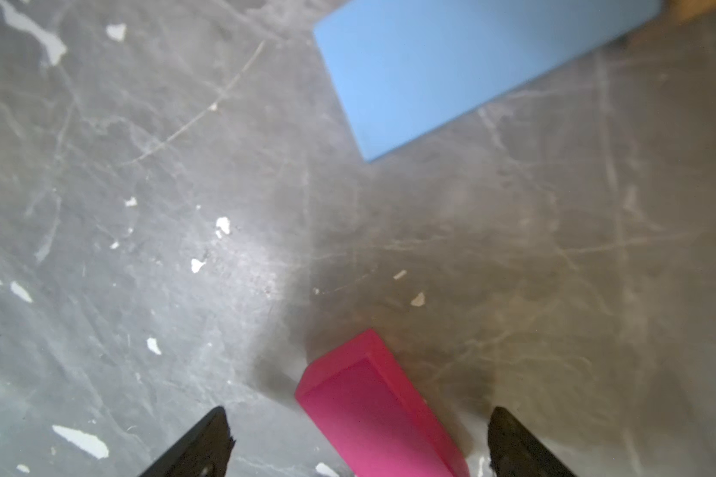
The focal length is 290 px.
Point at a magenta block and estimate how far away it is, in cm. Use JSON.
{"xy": [356, 394], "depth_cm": 8.7}
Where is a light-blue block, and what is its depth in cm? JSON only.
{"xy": [422, 58], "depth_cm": 6.2}
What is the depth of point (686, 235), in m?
0.076
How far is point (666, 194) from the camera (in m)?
0.073
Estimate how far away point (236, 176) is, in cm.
8.7
